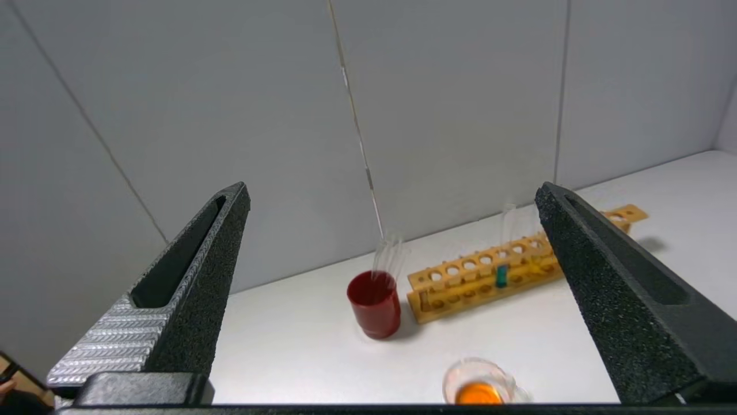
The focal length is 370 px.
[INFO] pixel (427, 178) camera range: 29.3in
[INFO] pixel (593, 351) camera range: 20.6in
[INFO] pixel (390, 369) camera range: 22.4in
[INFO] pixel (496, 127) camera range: 28.0in
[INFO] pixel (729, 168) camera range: 30.6in
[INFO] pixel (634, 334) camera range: 3.0in
